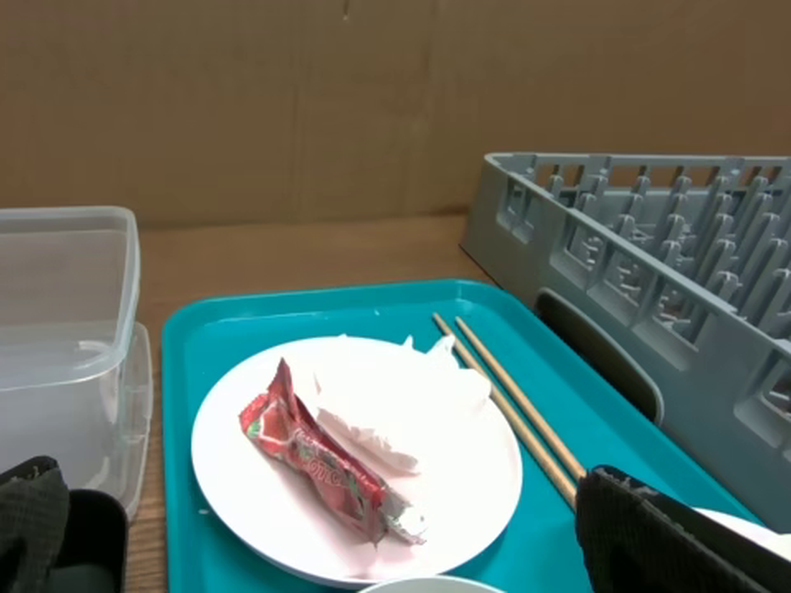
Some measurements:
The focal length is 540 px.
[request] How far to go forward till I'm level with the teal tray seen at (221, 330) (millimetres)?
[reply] Looking down the gripper's axis, the fingertips are behind the teal tray seen at (221, 330) by 301 mm.
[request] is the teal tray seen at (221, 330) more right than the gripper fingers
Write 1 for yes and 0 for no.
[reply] 0
